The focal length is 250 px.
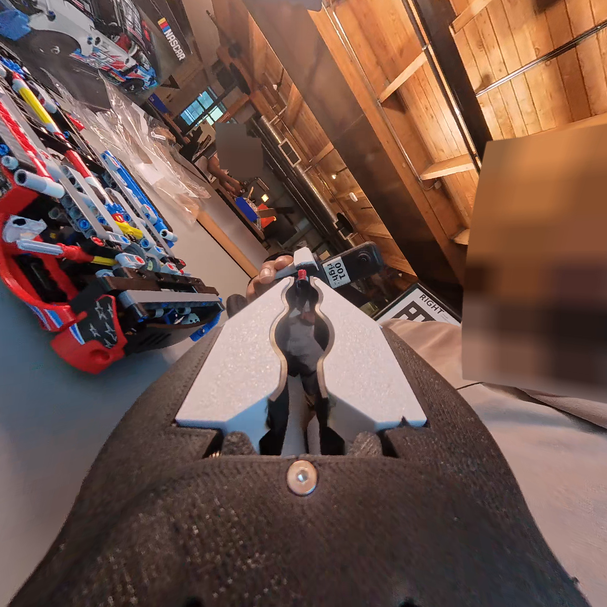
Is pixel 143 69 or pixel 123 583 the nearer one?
pixel 123 583

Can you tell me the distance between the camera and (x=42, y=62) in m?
0.411

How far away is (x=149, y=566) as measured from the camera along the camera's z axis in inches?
1.56

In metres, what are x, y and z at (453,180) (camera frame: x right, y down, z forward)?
(2.224, -1.821, 3.776)

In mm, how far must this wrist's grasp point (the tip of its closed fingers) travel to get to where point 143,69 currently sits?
694

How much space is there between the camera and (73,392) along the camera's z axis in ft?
0.451

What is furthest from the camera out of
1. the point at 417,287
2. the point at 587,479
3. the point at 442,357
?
the point at 417,287

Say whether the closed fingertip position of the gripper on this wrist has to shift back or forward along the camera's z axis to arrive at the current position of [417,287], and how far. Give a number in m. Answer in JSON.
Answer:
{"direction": "forward", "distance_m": 0.778}

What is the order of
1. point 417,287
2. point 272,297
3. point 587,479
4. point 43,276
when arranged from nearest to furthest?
1. point 272,297
2. point 43,276
3. point 587,479
4. point 417,287

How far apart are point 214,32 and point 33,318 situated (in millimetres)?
7237

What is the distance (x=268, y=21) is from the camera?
10.215 feet

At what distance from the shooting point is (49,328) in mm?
122

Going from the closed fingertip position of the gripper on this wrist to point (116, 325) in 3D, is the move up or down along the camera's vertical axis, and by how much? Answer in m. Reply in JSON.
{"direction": "down", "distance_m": 0.025}

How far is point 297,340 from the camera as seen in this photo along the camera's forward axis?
0.469 meters

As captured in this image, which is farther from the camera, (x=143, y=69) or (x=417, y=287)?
(x=417, y=287)

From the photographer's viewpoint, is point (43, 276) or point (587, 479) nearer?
point (43, 276)

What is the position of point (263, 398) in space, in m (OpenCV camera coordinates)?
(-0.011, 0.026, 0.069)

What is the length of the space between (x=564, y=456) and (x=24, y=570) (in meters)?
0.350

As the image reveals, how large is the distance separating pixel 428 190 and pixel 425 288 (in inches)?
155.26

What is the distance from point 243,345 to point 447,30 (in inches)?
130.82

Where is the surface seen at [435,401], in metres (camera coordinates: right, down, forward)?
(0.036, 0.027, 0.069)

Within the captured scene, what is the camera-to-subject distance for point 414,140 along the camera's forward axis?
150.00 inches

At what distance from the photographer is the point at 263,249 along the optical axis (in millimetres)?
1591

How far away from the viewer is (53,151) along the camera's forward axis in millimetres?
186

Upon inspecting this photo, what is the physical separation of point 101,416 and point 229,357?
0.116 m

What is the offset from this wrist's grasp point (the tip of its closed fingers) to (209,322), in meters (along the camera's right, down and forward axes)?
(-0.078, 0.030, 0.058)

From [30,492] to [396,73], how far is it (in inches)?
183.35
